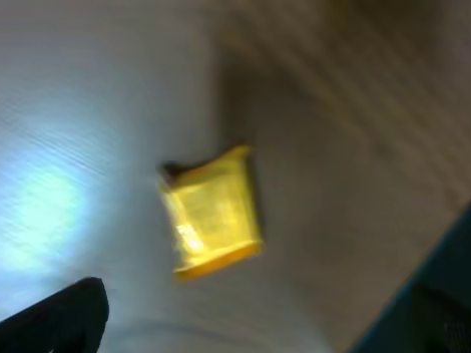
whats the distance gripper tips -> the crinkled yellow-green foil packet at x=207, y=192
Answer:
The gap is 10.3 centimetres.
